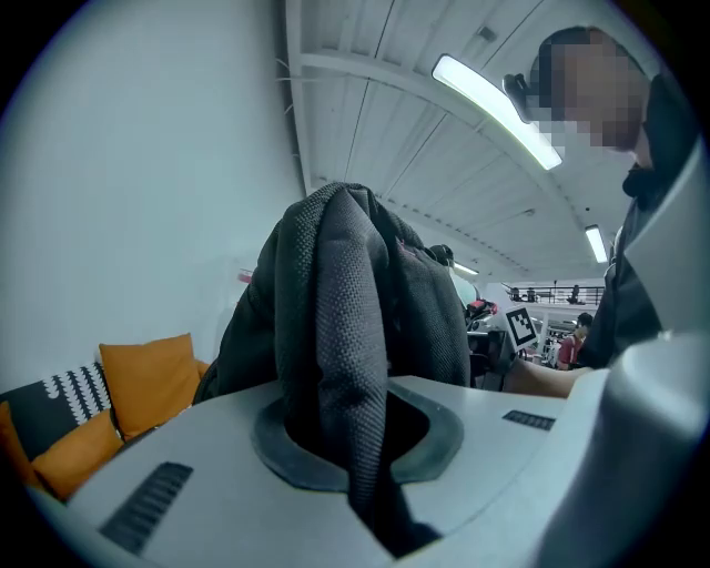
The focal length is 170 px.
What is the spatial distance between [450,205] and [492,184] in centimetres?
77.7

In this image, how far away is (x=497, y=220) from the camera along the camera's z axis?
2.204 m

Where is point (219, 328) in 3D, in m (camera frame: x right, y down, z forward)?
(-1.161, 0.392, 1.212)

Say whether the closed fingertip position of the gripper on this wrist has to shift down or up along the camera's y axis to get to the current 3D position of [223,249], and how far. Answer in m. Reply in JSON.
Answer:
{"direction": "up", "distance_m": 0.331}

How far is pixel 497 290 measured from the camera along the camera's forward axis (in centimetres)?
516.3

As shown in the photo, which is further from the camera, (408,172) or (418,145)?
(408,172)

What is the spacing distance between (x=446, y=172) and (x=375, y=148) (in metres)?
0.942

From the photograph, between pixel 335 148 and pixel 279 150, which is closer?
pixel 279 150

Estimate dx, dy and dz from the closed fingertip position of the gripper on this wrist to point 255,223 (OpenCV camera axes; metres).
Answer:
(-1.003, -0.678, 1.425)

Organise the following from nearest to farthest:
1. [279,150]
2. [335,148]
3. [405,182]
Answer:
[279,150]
[335,148]
[405,182]

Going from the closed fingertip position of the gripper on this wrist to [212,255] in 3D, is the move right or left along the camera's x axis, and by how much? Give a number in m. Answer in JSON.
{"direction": "left", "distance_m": 1.029}

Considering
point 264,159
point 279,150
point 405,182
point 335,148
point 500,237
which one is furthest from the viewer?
point 500,237

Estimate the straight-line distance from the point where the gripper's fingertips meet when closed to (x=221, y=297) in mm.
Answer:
1594

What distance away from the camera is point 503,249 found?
2962mm

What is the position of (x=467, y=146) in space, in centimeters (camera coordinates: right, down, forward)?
(121.3, -144.6, 126.0)

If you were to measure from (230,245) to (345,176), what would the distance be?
2009 mm

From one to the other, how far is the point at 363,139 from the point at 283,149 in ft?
3.029

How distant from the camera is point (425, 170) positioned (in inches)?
71.84

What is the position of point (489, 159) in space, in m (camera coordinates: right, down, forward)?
(1.509, -1.375, 1.272)

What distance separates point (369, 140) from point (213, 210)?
1.771 m

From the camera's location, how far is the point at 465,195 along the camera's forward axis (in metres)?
2.012

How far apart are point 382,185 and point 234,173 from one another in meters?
2.093

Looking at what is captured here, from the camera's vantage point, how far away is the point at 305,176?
87.58 inches

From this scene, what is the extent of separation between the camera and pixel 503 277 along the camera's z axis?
3.860 m

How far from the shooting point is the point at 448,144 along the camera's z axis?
132.9cm

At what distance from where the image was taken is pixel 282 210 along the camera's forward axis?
84.83 inches

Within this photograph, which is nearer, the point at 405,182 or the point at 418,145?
the point at 418,145
